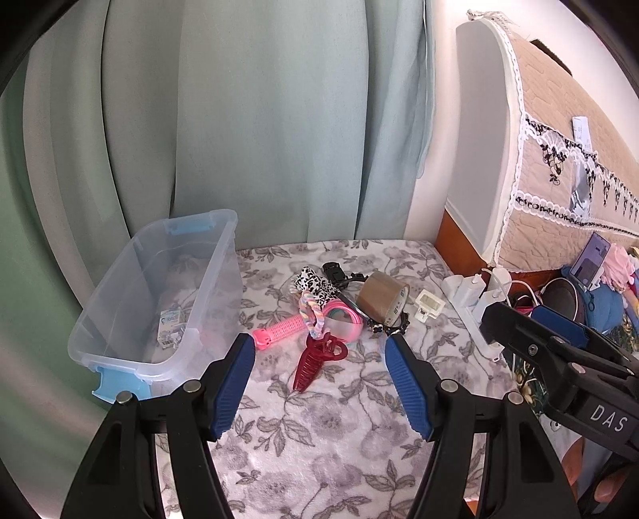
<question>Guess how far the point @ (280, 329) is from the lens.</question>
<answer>The point @ (280, 329) lies at roughly 14.6 inches from the camera.</answer>
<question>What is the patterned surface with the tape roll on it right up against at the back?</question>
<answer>A pale grey-green curtain</answer>
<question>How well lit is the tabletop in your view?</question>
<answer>It is evenly and brightly lit, so the items on it are easy to see.</answer>
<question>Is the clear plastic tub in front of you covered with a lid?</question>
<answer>No, the tub is open at the top.</answer>
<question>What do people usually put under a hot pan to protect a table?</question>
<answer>A trivet</answer>
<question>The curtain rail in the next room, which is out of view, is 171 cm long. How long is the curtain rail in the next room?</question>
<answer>171 cm</answer>
